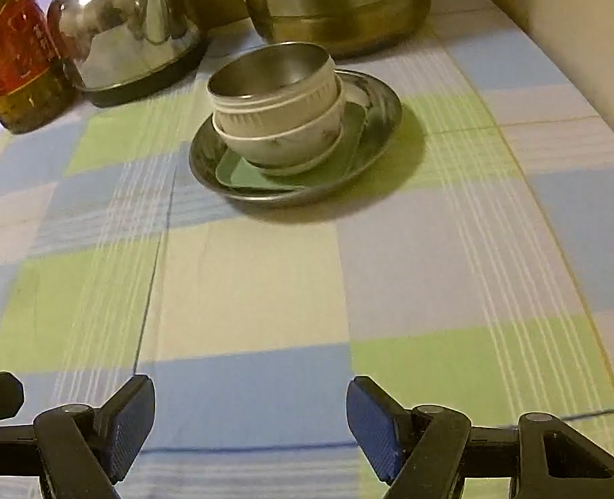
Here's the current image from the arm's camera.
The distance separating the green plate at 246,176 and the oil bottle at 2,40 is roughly 19 inches.
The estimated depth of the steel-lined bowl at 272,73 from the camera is 18 inches.
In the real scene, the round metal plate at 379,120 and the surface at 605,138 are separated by 9 inches, point to point.
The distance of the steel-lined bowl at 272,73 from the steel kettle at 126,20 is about 12 inches.
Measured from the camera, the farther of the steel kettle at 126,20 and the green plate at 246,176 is the steel kettle.
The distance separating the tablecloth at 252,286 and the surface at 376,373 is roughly 5 inches.
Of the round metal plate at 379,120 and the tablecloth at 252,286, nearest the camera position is the tablecloth.
